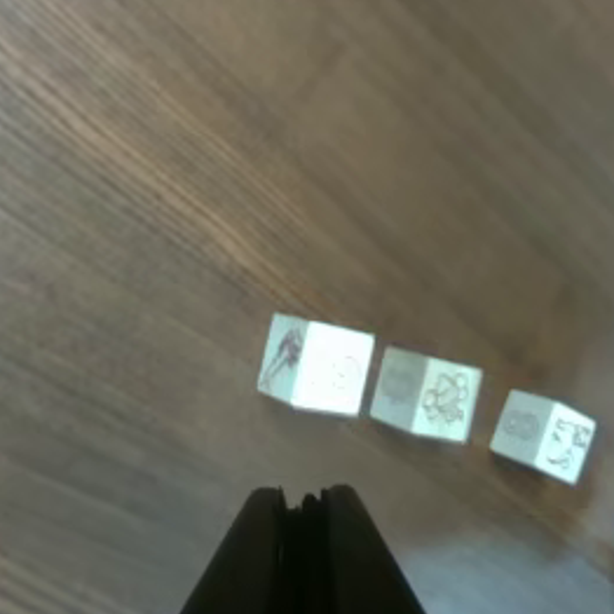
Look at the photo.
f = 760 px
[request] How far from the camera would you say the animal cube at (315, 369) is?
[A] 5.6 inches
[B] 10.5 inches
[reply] B
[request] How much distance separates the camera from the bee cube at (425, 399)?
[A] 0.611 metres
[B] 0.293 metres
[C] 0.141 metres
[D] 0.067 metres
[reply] B
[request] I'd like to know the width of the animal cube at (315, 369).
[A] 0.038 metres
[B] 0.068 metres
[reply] A
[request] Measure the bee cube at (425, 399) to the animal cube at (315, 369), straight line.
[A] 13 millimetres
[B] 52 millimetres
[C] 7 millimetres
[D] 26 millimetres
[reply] B
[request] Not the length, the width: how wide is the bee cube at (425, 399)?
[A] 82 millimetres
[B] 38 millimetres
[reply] B
